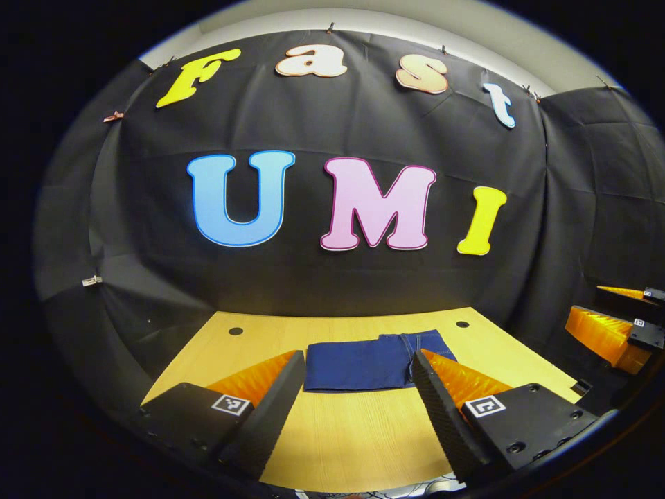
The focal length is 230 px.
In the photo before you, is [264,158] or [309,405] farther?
[264,158]

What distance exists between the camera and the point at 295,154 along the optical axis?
1.898 feet

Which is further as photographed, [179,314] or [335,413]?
[179,314]

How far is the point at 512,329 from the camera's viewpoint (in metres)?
0.771

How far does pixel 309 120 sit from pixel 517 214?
0.883m

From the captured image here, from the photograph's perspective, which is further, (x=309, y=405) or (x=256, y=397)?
(x=309, y=405)

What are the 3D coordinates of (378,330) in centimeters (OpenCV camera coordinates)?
(15.2, 31.6, 70.3)

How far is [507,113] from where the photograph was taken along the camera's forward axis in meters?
0.520

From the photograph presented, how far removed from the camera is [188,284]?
2.318ft

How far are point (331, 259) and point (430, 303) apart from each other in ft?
1.485

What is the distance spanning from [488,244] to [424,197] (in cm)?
36.7

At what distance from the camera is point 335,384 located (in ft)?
1.434

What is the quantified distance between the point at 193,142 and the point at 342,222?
0.586 metres

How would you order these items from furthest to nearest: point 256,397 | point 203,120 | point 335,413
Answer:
point 203,120 → point 335,413 → point 256,397

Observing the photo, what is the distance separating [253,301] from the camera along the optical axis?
0.754 m

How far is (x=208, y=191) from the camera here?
1.914 ft

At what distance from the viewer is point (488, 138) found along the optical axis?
0.569 m

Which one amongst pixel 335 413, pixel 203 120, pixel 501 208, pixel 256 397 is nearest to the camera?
pixel 256 397

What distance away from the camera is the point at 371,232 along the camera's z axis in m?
0.676

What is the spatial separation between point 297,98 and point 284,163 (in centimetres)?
24.8

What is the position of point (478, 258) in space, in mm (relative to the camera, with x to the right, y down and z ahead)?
(568, 36, 732)

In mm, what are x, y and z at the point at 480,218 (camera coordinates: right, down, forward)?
(538, -135, 676)

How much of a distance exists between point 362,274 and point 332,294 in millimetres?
134
